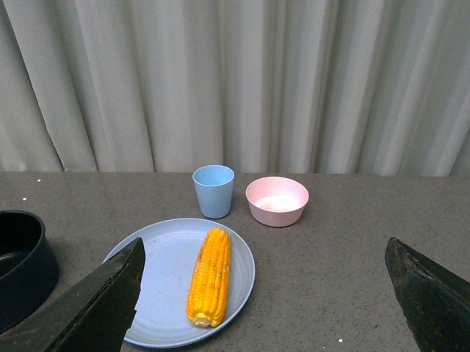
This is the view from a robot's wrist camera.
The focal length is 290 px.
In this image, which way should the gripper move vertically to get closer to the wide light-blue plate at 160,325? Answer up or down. Down
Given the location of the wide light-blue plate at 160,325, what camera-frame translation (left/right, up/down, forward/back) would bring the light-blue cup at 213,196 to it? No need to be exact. Left 6 cm, down 16 cm and back 16 cm
